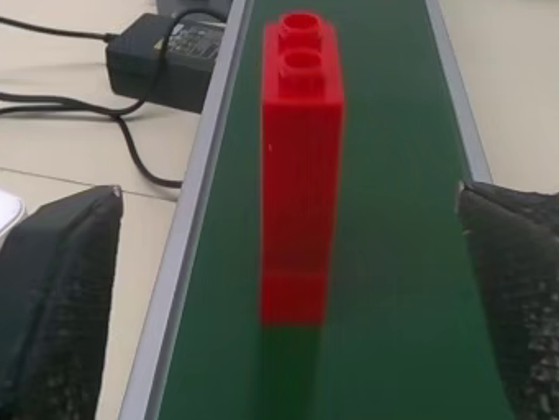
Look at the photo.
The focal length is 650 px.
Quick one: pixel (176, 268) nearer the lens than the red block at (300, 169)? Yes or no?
No.
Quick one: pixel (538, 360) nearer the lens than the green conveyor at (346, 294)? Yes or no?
Yes.
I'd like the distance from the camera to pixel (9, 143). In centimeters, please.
33.6 cm.
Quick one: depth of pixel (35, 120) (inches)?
13.8 in.
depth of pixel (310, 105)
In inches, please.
4.8 in.
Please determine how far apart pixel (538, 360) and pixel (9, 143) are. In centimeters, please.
31.5 cm.
